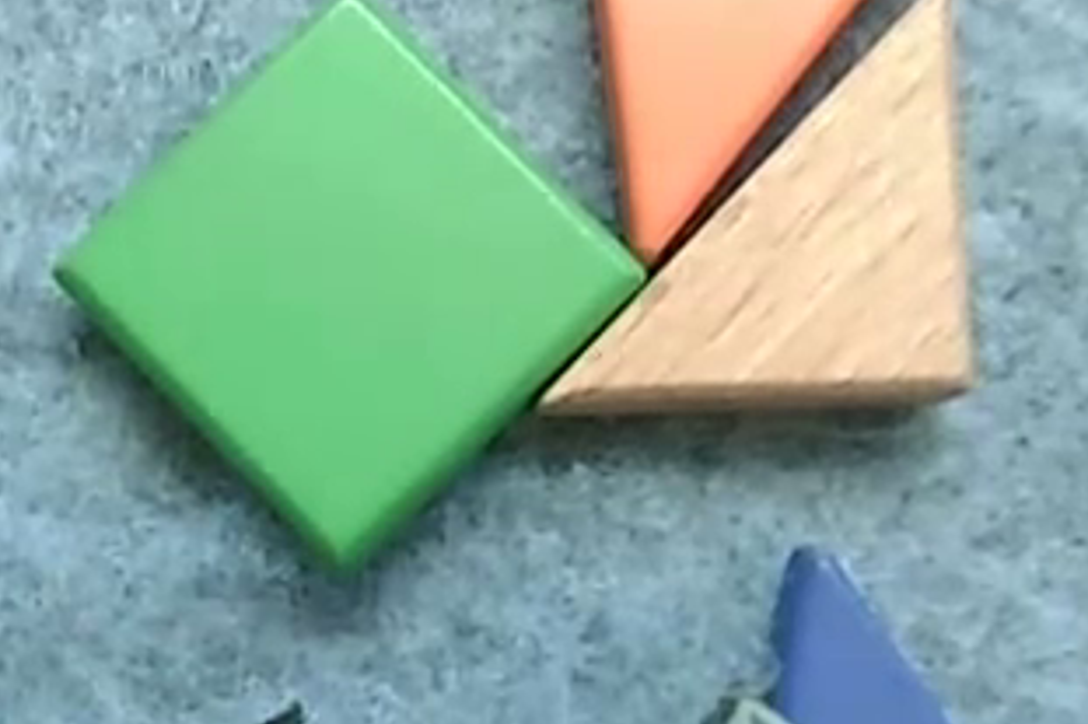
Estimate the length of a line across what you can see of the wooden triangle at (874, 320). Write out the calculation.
True size ≈ 2.4 cm
Edges: (738, 191), (951, 393)
Size in the image = √((951 − 738)² + (393 − 191)²) = 294 px
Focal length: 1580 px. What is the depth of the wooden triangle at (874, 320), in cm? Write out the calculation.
Depth = focal length × true size ÷ size in the image = 1580 × 2.4 ÷ 294 = 12.9 cm
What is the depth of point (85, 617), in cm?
13.6
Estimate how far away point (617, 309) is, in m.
0.128
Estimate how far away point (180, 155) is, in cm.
12.9
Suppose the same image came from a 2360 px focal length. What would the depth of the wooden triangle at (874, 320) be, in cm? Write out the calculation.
Depth = focal length × true size ÷ size in the image = 2360 × 2.4 ÷ 294 = 19.3 cm
